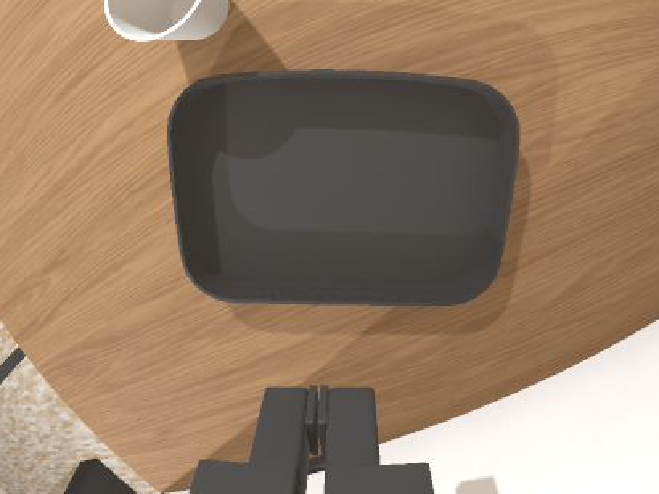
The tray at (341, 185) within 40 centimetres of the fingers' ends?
Yes.
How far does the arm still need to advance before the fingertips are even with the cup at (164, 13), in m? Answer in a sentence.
To be level with the cup at (164, 13), the gripper must still advance 0.253 metres.
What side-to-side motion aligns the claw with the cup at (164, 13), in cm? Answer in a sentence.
Measured left/right from the fingertips, the cup at (164, 13) sits 15.5 centimetres left.
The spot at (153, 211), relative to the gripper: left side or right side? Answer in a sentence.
Compared with the jaws, the spot at (153, 211) is off to the left.
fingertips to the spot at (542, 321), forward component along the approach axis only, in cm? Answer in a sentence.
The remaining forward travel before the fingers are even with the spot at (542, 321) is 26.2 centimetres.
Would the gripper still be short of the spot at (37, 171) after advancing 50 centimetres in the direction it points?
No.
